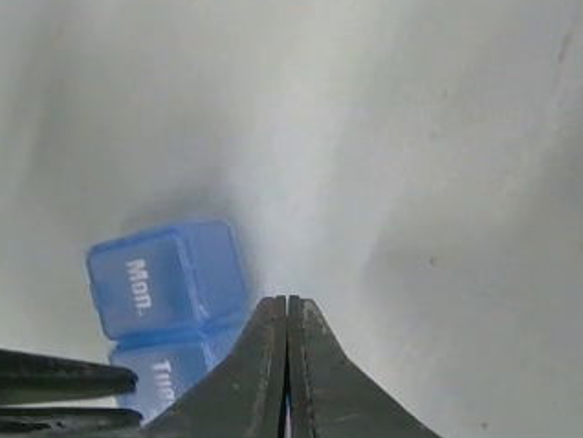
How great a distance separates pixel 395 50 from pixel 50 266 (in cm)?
13.6

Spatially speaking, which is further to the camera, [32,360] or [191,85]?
[191,85]

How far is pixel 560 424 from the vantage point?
6.57 inches

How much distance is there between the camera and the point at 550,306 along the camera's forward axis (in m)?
0.17

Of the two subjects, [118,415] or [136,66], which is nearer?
[118,415]

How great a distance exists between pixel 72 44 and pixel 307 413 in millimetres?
178

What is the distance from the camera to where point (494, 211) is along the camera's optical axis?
17.1cm

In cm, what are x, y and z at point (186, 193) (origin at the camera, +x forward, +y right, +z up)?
(21.2, -3.1, 0.8)

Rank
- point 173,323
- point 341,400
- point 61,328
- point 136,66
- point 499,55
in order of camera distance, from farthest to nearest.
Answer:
1. point 61,328
2. point 136,66
3. point 173,323
4. point 499,55
5. point 341,400

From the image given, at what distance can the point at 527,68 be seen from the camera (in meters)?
0.17

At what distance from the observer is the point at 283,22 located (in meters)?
0.19

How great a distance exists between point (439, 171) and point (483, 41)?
32mm

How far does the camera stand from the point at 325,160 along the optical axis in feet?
0.62

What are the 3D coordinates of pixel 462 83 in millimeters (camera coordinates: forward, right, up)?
(172, 41, 32)

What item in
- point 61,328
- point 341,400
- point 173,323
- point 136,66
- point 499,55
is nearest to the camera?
point 341,400

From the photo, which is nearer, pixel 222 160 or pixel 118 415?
pixel 118 415

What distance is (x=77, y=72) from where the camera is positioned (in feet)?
0.75

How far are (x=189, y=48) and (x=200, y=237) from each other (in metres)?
0.06

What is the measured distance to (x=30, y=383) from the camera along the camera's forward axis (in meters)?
0.17

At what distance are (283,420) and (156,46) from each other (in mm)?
153

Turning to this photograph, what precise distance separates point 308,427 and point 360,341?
11.1 cm

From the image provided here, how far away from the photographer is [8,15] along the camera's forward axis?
0.24 meters

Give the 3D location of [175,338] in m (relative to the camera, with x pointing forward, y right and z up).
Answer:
(0.191, -0.031, -0.032)
